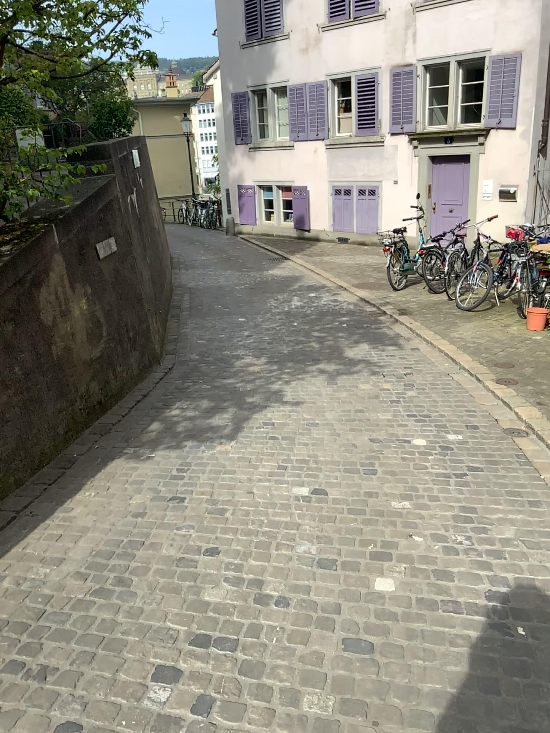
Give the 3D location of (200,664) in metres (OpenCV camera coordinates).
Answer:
(-0.25, 1.04, 2.08)

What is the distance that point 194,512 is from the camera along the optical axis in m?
3.17

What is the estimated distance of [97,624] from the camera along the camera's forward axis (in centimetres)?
228

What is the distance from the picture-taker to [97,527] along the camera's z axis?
9.90 ft

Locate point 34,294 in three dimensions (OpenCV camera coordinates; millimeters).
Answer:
(-1491, -396, 3803)

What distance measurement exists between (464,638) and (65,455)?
2658mm

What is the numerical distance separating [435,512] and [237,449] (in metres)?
1.39

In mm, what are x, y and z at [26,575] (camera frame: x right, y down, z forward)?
(-1050, 920, 2586)

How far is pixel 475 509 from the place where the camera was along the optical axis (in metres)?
3.19

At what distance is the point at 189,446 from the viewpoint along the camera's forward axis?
407cm

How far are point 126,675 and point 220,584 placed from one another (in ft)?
1.97

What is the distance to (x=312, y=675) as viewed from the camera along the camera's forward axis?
6.71 ft

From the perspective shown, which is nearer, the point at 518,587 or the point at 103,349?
the point at 518,587

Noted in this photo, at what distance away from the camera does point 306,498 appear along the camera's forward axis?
3340mm

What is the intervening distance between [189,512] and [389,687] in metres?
1.45

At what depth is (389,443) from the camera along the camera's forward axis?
4094 millimetres

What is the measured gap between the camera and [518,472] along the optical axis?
367 centimetres

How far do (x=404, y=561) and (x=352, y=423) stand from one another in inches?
70.7

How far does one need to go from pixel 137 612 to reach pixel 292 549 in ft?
2.55
